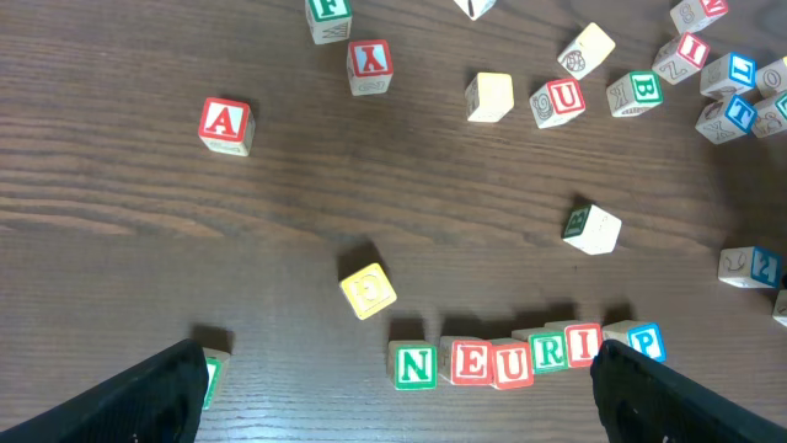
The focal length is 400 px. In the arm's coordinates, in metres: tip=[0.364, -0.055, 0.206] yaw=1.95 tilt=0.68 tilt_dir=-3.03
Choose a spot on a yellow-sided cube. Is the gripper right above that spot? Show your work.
Yellow-sided cube: at (367, 289)
Going straight down, the gripper lands at: (334, 320)
Offset right in the image ≈ 0.021 m
Offset up in the image ≈ 0.022 m
Image right, in the arm's axes = (cos(yaw), sin(yaw)) = (cos(1.95), sin(1.95)) = (-0.370, 0.929)
Image up, in the arm's axes = (-sin(yaw), cos(yaw)) = (-0.929, -0.370)
Move = offset right × image right + offset up × image up = 0.021 × (-0.370, 0.929) + 0.022 × (-0.929, -0.370) = (-0.028, 0.011) m
New position = tip + move = (0.364, -0.055) + (-0.028, 0.011) = (0.336, -0.044) m
Distance to move = √((-0.028)² + 0.011²) = 0.030 m
Lined up (within 0.02 m)? 0.030 ≥ 0.02, so no
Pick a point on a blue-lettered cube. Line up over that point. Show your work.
Blue-lettered cube: at (750, 265)
Going straight down, the gripper lands at: (334, 320)
Offset right in the image ≈ 0.355 m
Offset up in the image ≈ 0.047 m
Image right, in the arm's axes = (cos(yaw), sin(yaw)) = (cos(1.95), sin(1.95)) = (-0.370, 0.929)
Image up, in the arm's axes = (-sin(yaw), cos(yaw)) = (-0.929, -0.370)
Move = offset right × image right + offset up × image up = 0.355 × (-0.370, 0.929) + 0.047 × (-0.929, -0.370) = (-0.175, 0.312) m
New position = tip + move = (0.364, -0.055) + (-0.175, 0.312) = (0.189, 0.257) m
Distance to move = √((-0.175)² + 0.312²) = 0.358 m
Lined up before moving (within 0.02 m)? 0.358 ≥ 0.02, so no
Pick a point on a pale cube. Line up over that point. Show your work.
Pale cube: at (594, 227)
Going straight down, the gripper lands at: (334, 320)
Offset right in the image ≈ 0.202 m
Offset up in the image ≈ 0.074 m
Image right, in the arm's axes = (cos(yaw), sin(yaw)) = (cos(1.95), sin(1.95)) = (-0.370, 0.929)
Image up, in the arm's axes = (-sin(yaw), cos(yaw)) = (-0.929, -0.370)
Move = offset right × image right + offset up × image up = 0.202 × (-0.370, 0.929) + 0.074 × (-0.929, -0.370) = (-0.143, 0.160) m
New position = tip + move = (0.364, -0.055) + (-0.143, 0.160) = (0.221, 0.105) m
Distance to move = √((-0.143)² + 0.160²) = 0.215 m
Lined up before moving (within 0.02 m)? 0.215 ≥ 0.02, so no
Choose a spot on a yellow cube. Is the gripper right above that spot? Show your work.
Yellow cube: at (585, 53)
Going straight down, the gripper lands at: (334, 320)
Offset right in the image ≈ 0.207 m
Offset up in the image ≈ 0.228 m
Image right, in the arm's axes = (cos(yaw), sin(yaw)) = (cos(1.95), sin(1.95)) = (-0.370, 0.929)
Image up, in the arm's axes = (-sin(yaw), cos(yaw)) = (-0.929, -0.370)
Move = offset right × image right + offset up × image up = 0.207 × (-0.370, 0.929) + 0.228 × (-0.929, -0.370) = (-0.288, 0.108) m
New position = tip + move = (0.364, -0.055) + (-0.288, 0.108) = (0.076, 0.053) m
Distance to move = √((-0.288)² + 0.108²) = 0.308 m
Lined up (within 0.02 m)? 0.308 ≥ 0.02, so no
